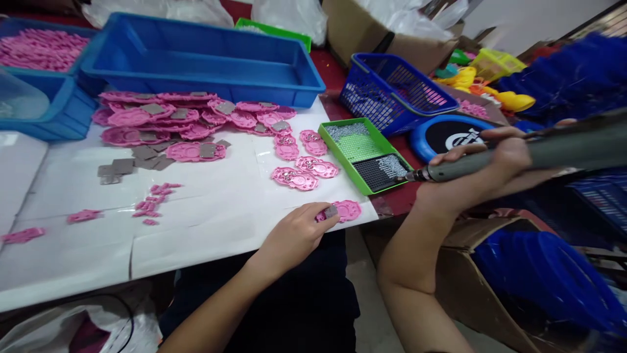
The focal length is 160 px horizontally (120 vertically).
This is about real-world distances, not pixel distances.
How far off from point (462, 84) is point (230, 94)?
91.0cm

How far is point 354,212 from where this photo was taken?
0.312 metres

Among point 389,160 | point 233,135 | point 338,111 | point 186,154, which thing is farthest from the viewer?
point 338,111

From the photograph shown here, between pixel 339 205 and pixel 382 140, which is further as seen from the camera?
pixel 382 140

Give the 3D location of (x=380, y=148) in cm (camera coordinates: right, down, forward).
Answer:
(19.0, -9.5, 40.1)

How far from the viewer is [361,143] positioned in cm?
40.0

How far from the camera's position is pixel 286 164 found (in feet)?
1.076

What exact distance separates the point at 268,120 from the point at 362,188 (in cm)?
29.0

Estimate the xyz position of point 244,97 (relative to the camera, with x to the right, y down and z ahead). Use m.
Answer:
(-0.141, -0.241, 0.355)

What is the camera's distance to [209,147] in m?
0.301

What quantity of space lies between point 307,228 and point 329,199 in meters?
0.111

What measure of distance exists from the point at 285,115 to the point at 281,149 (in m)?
0.132

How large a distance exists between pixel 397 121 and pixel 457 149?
227mm

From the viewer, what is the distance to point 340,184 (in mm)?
336

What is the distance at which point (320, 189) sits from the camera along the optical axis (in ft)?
1.053

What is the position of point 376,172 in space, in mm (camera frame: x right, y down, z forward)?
(156, -14, 349)

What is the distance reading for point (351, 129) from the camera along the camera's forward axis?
0.409 meters

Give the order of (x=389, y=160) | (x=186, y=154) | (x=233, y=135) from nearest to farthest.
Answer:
1. (x=186, y=154)
2. (x=233, y=135)
3. (x=389, y=160)

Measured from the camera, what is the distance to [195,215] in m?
0.249

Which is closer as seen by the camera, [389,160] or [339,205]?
[339,205]

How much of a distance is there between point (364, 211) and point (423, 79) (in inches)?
18.30

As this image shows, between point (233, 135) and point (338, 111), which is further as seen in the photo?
point (338, 111)

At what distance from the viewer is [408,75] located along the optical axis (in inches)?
16.56
